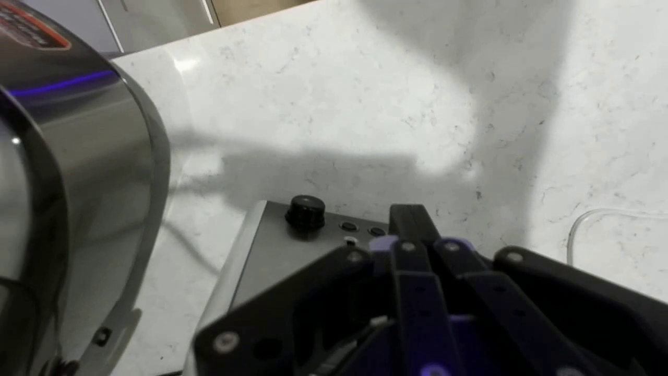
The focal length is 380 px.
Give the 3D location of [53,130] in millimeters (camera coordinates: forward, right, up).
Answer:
(172, -127, 26)

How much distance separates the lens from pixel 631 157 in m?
0.327

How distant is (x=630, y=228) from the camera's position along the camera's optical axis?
1.154 ft

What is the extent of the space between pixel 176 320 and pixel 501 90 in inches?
14.07

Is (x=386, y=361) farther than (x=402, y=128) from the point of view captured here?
No

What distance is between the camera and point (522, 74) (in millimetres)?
298

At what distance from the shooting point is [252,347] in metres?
0.085

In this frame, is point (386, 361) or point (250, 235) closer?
point (386, 361)

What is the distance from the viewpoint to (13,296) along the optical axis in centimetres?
16.2

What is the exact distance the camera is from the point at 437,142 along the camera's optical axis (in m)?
0.315

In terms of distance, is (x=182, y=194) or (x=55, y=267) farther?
(x=182, y=194)

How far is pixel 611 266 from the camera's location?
36.6 cm

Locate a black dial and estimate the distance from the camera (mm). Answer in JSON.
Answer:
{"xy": [305, 212], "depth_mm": 272}

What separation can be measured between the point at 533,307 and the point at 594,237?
326 millimetres

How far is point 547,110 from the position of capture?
0.309 meters

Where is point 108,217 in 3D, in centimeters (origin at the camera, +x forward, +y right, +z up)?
(21.9, -13.0, -1.6)

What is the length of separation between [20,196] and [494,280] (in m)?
0.177

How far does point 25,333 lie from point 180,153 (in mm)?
166
